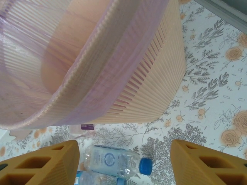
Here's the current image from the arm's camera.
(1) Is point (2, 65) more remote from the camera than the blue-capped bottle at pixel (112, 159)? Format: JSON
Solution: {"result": false}
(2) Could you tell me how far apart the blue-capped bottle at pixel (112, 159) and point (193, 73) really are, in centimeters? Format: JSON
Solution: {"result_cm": 26.6}
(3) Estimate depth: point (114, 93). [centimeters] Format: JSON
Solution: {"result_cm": 13.8}
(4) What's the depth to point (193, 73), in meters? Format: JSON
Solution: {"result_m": 0.348}
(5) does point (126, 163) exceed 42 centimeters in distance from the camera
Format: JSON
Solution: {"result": false}
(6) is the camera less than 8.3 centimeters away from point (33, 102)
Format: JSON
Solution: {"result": false}
